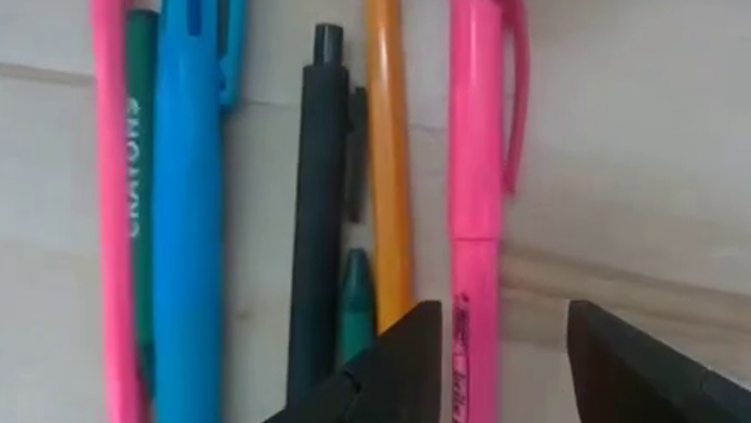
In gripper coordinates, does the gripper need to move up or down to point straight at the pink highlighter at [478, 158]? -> up
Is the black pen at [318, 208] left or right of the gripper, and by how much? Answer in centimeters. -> 4.0 to the left
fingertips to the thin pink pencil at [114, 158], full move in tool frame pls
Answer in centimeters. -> 8.7 to the left, then 2.7 up, then 2.6 forward
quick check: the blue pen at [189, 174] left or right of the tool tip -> left
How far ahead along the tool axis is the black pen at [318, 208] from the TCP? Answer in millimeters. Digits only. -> 18
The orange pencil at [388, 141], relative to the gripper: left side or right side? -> left
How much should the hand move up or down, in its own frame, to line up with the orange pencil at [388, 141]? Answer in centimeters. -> 3.1 up
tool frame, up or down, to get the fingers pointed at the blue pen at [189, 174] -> up
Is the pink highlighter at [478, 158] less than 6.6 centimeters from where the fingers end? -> Yes.
